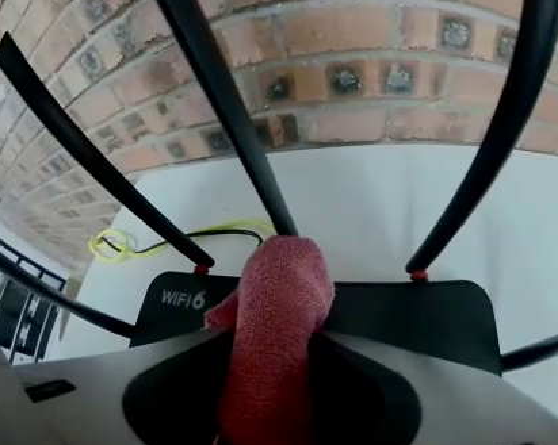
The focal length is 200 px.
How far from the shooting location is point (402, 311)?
0.348ft

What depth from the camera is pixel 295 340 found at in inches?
3.48

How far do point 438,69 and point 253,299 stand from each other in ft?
0.996

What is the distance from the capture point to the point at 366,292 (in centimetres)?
11.8

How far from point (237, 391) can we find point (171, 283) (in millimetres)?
105

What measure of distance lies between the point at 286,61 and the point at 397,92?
0.456 ft

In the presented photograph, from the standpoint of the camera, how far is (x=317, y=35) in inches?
6.74

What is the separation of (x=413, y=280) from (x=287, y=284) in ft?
0.297

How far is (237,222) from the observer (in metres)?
0.234

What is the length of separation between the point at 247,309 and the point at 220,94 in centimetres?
9.0

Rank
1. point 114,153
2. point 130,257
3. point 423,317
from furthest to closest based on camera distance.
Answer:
point 114,153
point 130,257
point 423,317

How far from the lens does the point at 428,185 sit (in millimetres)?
210

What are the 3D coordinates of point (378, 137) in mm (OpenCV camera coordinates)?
(141, -121, 261)

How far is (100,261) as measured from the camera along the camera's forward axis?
0.249 meters

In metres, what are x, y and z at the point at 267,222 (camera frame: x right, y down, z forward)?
(-0.013, 0.000, 0.223)

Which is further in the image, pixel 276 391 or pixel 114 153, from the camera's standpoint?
pixel 114 153

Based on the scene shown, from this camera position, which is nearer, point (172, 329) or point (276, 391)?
point (276, 391)

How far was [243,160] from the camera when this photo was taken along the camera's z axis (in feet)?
0.237

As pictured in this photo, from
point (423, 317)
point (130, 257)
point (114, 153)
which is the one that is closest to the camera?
point (423, 317)

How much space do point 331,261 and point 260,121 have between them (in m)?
0.208

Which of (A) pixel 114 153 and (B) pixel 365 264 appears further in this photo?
(A) pixel 114 153

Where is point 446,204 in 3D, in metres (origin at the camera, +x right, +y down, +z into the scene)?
(0.187, -0.020, 0.192)

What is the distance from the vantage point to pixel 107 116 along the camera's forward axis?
263 millimetres
